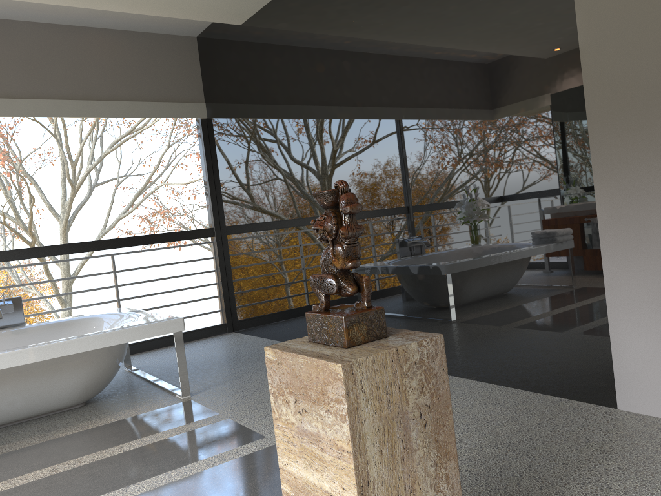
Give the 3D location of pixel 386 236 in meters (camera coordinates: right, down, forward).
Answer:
(0.37, -0.04, 3.71)

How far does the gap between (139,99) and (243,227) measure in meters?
1.55

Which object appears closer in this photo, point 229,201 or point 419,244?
point 419,244

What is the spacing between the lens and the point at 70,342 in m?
3.23

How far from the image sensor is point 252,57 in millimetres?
4866

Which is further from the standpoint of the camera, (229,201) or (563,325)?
(229,201)

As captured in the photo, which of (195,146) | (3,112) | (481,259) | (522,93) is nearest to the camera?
(522,93)

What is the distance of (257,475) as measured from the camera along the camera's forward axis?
2.32m

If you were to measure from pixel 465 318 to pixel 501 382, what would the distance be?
1.27ft

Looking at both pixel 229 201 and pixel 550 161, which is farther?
pixel 229 201

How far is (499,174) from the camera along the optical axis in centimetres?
293

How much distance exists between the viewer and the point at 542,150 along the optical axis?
2.72 m

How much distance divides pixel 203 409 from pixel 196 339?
239cm

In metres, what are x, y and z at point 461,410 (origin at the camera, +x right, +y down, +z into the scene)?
(0.64, 0.82, 2.78)

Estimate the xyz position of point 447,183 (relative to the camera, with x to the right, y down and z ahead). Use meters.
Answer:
(0.66, -0.33, 3.23)

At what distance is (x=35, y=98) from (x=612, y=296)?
4.68 metres

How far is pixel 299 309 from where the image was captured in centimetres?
472

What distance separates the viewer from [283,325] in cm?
498

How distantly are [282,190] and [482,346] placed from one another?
2231mm

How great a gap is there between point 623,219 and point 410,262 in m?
1.36

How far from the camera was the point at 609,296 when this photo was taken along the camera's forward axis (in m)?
2.53

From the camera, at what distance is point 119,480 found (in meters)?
2.44

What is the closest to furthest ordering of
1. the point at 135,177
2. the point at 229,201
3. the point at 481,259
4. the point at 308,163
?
1. the point at 481,259
2. the point at 308,163
3. the point at 229,201
4. the point at 135,177
